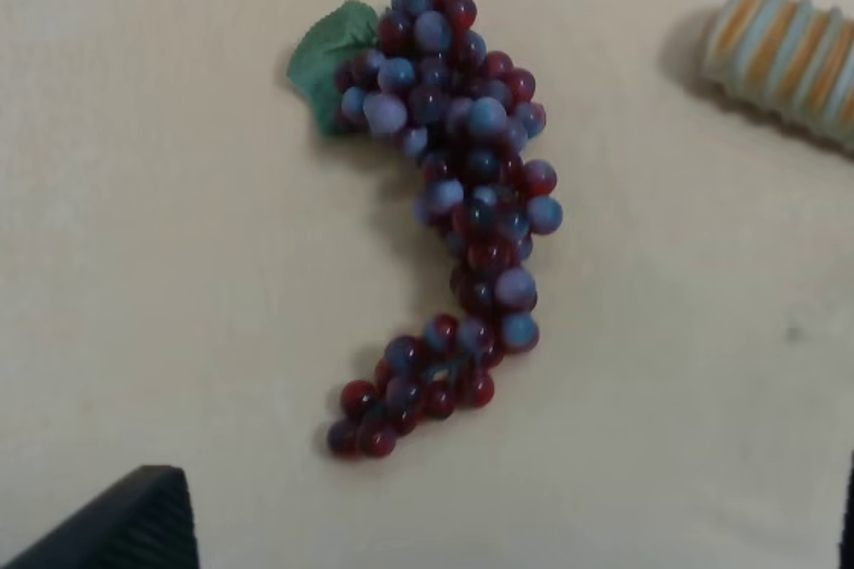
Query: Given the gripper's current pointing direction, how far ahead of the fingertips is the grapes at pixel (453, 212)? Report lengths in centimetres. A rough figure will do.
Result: The grapes at pixel (453, 212) is 30 centimetres ahead.
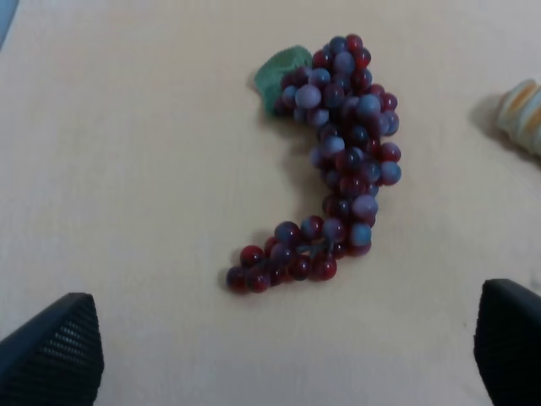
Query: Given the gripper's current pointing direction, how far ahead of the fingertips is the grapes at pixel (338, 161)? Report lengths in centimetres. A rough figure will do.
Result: The grapes at pixel (338, 161) is 26 centimetres ahead.
